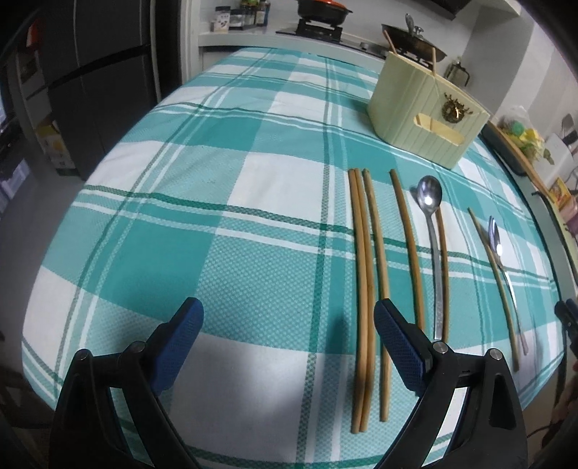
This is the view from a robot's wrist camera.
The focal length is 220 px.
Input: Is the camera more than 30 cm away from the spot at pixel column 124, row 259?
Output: no
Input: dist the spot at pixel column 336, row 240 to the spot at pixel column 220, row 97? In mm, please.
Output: 275 mm
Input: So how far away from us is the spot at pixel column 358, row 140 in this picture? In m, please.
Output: 0.259 m
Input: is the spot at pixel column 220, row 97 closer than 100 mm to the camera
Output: no
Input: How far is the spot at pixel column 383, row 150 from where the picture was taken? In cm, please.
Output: 26.0 cm
